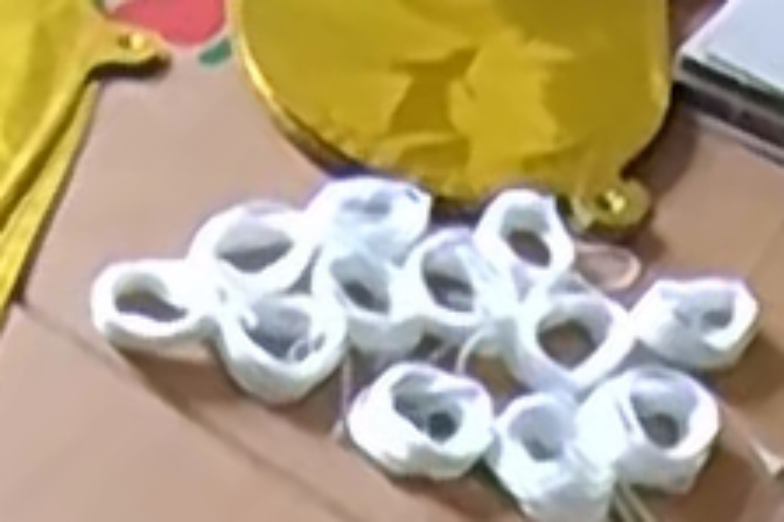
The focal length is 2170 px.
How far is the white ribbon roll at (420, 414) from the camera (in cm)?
47.1
